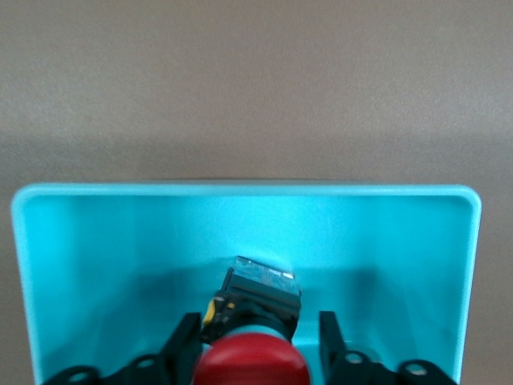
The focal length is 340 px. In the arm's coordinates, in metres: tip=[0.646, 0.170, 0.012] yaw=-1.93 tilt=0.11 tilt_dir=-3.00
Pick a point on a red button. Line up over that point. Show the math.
Red button: pixel (251, 372)
Where the gripper would land: (260, 309)
Gap right in the picture ≈ -0.002 m
Gap up in the picture ≈ 0.022 m (measured parallel to the ground, though from here the point appears below the landing spot)
Picture right, in the arm's axes = (cos(yaw), sin(yaw)) = (cos(-1.93), sin(-1.93)) = (-0.352, -0.936)
Picture up, in the arm's axes = (-sin(yaw), cos(yaw)) = (0.936, -0.352)
Move = gap right · picture right + gap up · picture up = -0.002 · (-0.352, -0.936) + 0.022 · (0.936, -0.352) = (0.021, -0.006) m
Goal = tip + move = (0.646, 0.170) + (0.021, -0.006) = (0.667, 0.164) m
Length of the move = √(0.021² + (-0.006)²) = 0.022 m
Lined up already (within 0.02 m)? 0.022 ≥ 0.02, so no
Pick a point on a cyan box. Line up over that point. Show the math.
Cyan box: pixel (105, 241)
Where the gripper would land: (260, 309)
Gap right in the picture ≈ -0.064 m
Gap up in the picture ≈ 0.050 m
Picture right, in the arm's axes = (cos(yaw), sin(yaw)) = (cos(-1.93), sin(-1.93)) = (-0.352, -0.936)
Picture up, in the arm's axes = (-sin(yaw), cos(yaw)) = (0.936, -0.352)
Move = gap right · picture right + gap up · picture up = -0.064 · (-0.352, -0.936) + 0.050 · (0.936, -0.352) = (0.069, 0.042) m
Goal = tip + move = (0.646, 0.170) + (0.069, 0.042) = (0.715, 0.212) m
Length of the move = √(0.069² + 0.042²) = 0.081 m
Lined up already (within 0.02 m)? 0.081 ≥ 0.02, so no
